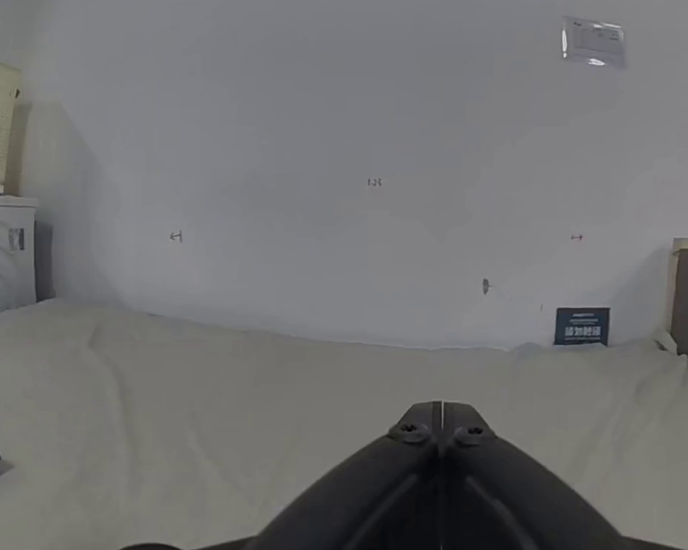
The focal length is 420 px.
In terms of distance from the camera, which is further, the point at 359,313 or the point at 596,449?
the point at 359,313

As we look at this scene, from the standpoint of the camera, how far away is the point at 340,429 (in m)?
0.66

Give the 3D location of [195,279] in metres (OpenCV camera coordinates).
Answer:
(-0.481, 0.021, 1.337)

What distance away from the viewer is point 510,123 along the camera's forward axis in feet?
3.60

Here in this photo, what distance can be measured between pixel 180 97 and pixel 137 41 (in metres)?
0.34

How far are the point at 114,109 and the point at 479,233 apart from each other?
52.87 inches

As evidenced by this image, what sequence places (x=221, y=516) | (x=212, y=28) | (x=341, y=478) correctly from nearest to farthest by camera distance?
(x=341, y=478) → (x=221, y=516) → (x=212, y=28)

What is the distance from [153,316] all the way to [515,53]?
4.471 ft

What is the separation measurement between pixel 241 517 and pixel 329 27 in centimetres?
127.1

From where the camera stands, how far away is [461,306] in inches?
46.50

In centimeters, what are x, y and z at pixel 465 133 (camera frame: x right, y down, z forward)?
(34.0, -40.6, 112.7)

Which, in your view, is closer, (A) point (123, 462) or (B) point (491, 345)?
(A) point (123, 462)

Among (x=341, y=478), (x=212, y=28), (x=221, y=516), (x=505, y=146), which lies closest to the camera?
(x=341, y=478)

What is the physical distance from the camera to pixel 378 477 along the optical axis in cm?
8.1

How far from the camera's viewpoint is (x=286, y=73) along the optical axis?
3.973ft

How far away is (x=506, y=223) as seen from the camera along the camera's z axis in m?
1.13

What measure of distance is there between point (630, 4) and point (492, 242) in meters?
0.96

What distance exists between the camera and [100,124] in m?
1.37

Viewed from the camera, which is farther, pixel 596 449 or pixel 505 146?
pixel 505 146

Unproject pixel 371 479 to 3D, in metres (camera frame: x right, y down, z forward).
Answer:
(0.004, 0.042, 0.081)

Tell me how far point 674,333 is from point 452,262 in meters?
0.69

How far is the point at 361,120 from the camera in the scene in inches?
46.53

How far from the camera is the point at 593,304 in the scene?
3.620ft
